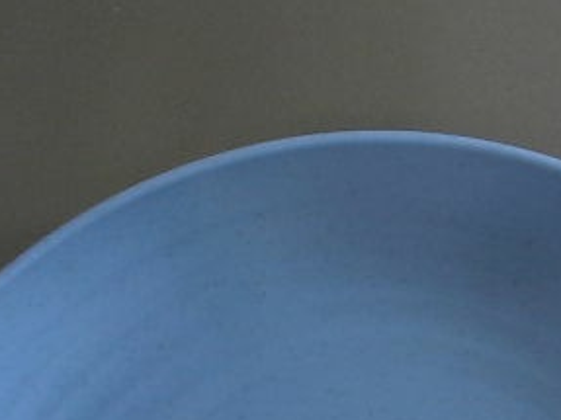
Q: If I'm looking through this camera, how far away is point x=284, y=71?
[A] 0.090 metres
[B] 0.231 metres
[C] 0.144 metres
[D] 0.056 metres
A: [B]
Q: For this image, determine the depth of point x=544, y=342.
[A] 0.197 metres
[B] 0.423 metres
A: [A]
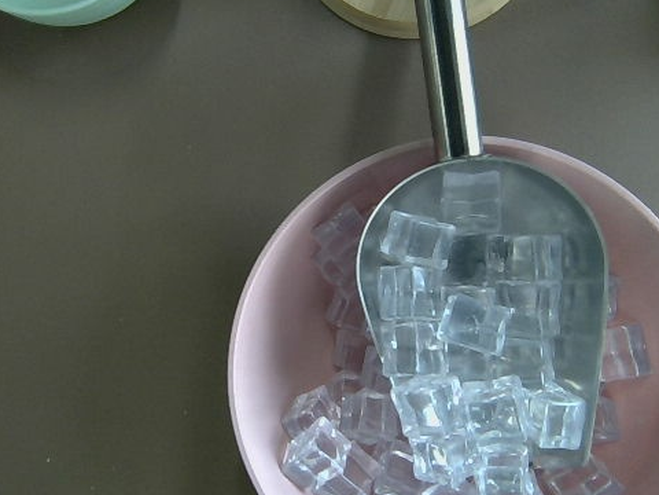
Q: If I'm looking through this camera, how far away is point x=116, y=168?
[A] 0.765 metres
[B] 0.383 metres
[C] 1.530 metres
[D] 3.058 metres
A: [B]
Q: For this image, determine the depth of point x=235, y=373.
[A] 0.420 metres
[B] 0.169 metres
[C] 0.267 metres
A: [C]
